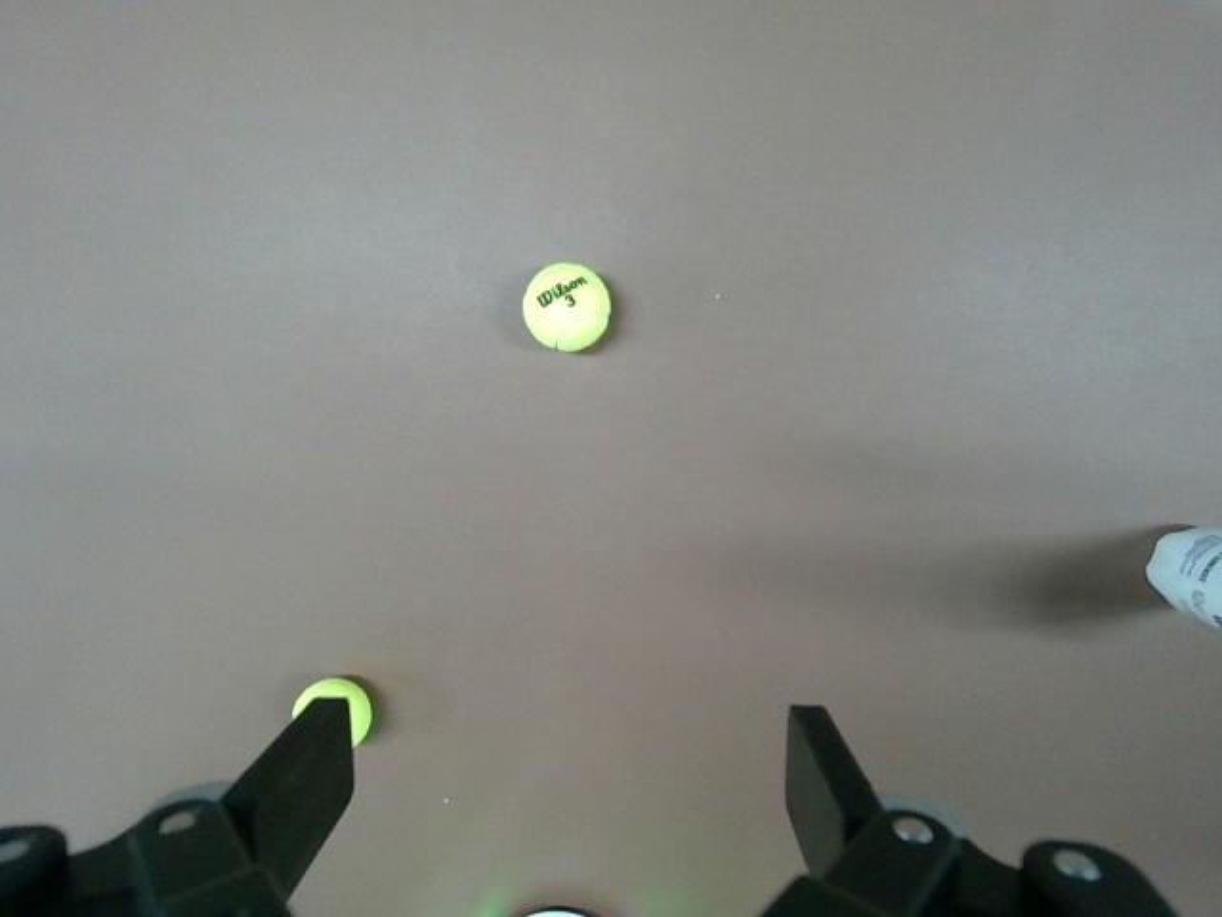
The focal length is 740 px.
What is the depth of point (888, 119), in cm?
58.3
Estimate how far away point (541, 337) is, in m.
0.585
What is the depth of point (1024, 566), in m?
0.636
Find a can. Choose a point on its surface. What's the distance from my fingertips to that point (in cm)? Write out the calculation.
Where the fingertips would meet: at (570, 746), depth ≈ 16.4 cm
Can: at (1192, 575), depth ≈ 56.8 cm
Ahead = object depth − fingertip depth = 56.8 − 16.4 = 40.4 cm
Right of the fingertips ≈ 45.6 cm
Down from the fingertips ≈ 2.2 cm
Straight-line distance = √(ahead² + right² + down²) = √(40.4² + 45.6² + 2.2²) = 61.0 cm
